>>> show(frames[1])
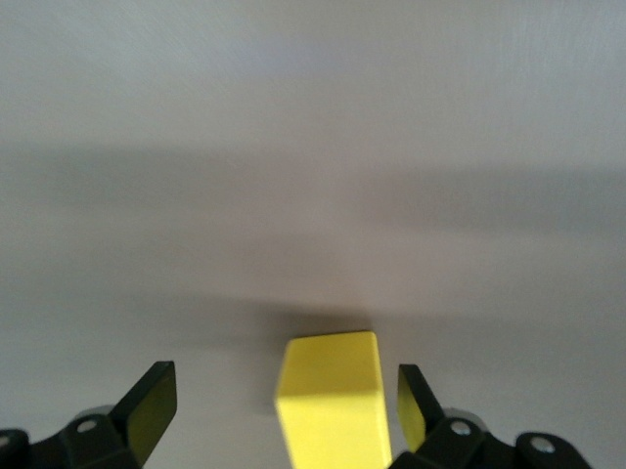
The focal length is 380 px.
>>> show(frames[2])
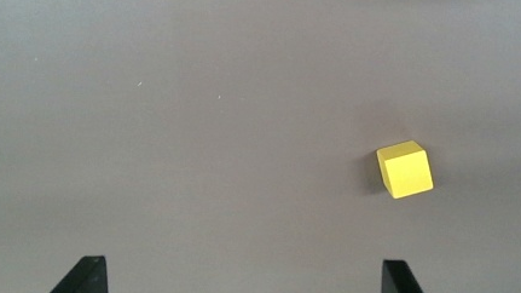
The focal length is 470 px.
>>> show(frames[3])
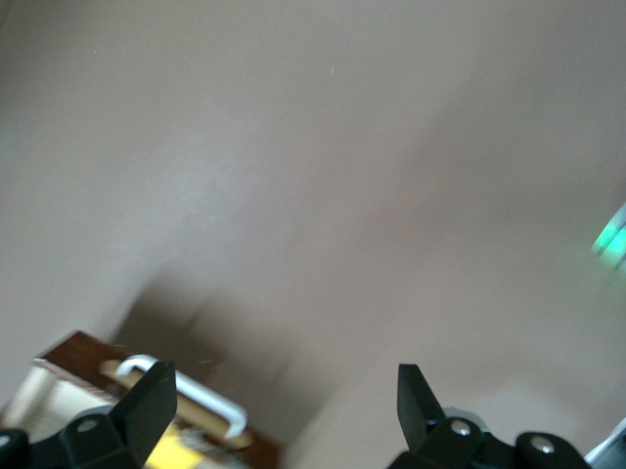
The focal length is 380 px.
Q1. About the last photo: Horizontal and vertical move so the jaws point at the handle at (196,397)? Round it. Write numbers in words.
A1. left by five inches, down by seven inches

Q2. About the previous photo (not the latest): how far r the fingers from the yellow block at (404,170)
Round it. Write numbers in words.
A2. sixteen inches

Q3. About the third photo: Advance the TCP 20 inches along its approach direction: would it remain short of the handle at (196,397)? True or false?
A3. false

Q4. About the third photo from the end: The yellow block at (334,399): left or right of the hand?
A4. right

